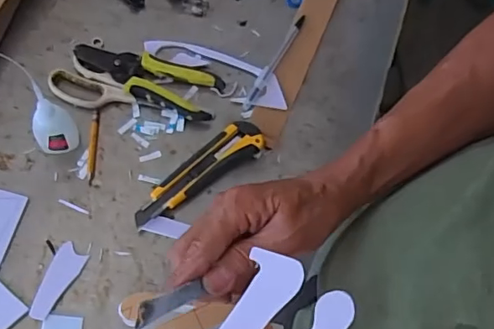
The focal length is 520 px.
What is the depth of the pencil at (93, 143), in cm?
57.0
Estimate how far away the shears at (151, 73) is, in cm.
59.3
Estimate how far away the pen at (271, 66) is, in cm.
60.4
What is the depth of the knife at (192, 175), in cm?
55.5
